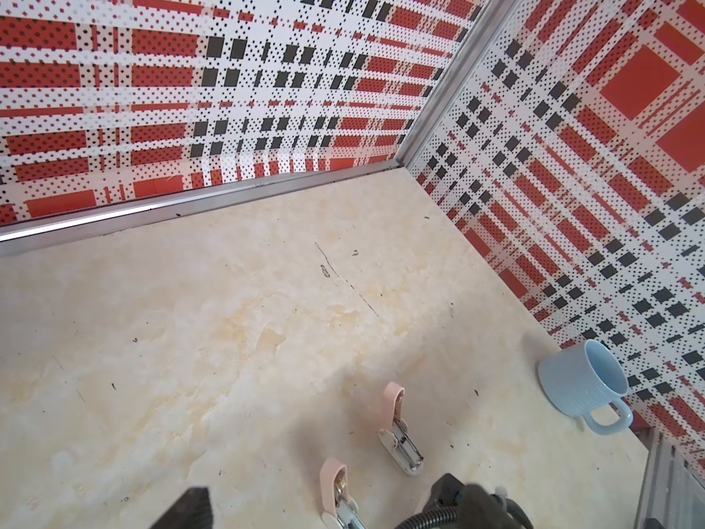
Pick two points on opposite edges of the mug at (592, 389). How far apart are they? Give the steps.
Physical size ~ 11.5 cm
Edges: (557, 407), (624, 373)
Apparent size = sqrt((624 - 557)**2 + (407 - 373)**2) = 75 px
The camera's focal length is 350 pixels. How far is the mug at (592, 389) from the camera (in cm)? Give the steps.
Depth = focal length * physical size / apparent size = 350 * 11.5 / 75 = 53.7 cm
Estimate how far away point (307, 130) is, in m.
0.600
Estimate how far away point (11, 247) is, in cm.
36.6
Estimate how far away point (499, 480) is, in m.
0.466
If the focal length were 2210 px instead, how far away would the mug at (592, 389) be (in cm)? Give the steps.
Depth = focal length * physical size / apparent size = 2210 * 11.5 / 75 = 338.9 cm
